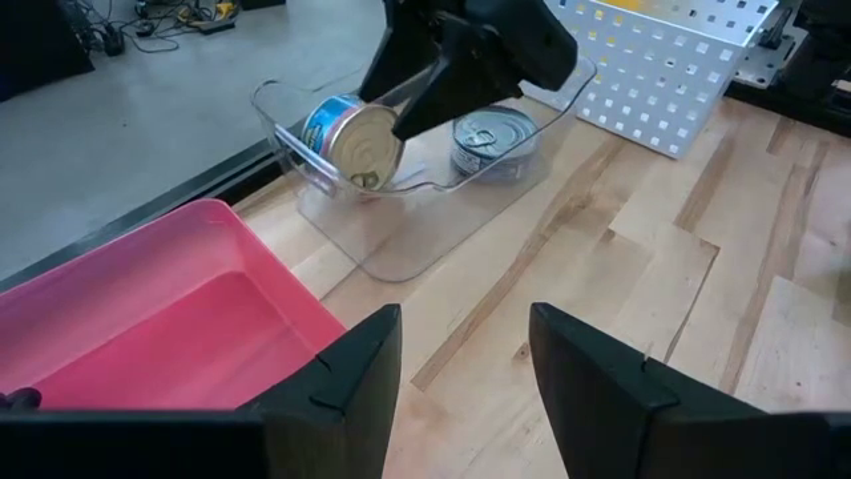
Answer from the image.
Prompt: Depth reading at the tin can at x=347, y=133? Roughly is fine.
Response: The distance from the camera to the tin can at x=347, y=133 is 0.29 m.

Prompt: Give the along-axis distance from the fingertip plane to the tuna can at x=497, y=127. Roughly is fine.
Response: The along-axis distance from the fingertips to the tuna can at x=497, y=127 works out to 0.33 m.

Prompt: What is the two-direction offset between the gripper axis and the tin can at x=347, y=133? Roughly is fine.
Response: To line the gripper up with the tin can at x=347, y=133, it should move 0.07 m to the left and 0.03 m up.

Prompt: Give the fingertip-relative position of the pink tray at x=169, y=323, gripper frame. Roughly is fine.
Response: The displacement from the fingertips to the pink tray in the end-effector frame is 0.20 m to the left, 0.10 m down and 0.17 m forward.

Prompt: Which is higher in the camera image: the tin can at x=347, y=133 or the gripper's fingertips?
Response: In the camera image, the tin can at x=347, y=133 appears higher than the gripper's fingertips.

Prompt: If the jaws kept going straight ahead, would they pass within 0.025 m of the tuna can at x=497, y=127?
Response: No.

